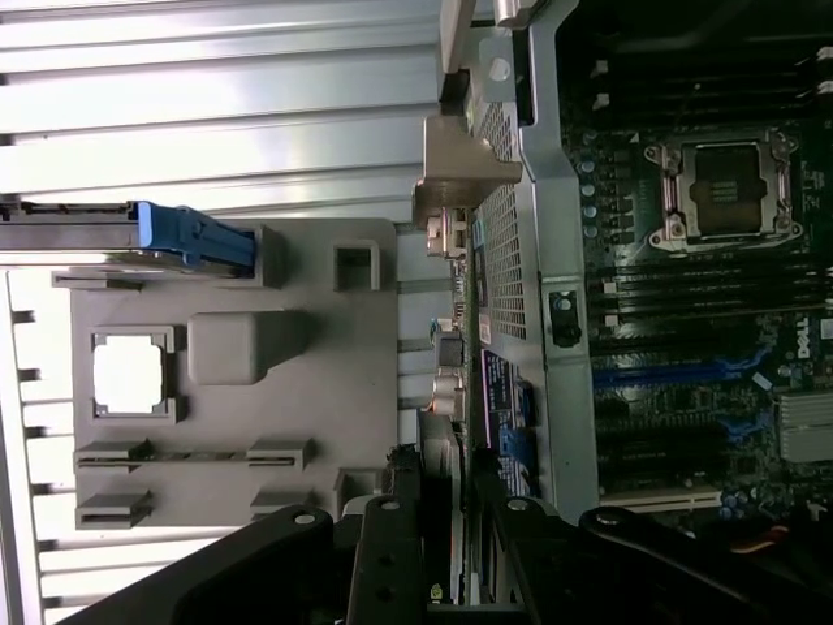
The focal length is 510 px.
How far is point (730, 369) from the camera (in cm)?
33.4
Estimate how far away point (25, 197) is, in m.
0.347
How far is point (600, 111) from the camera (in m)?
0.323
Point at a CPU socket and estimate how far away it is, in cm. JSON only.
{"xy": [726, 179], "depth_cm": 32.8}
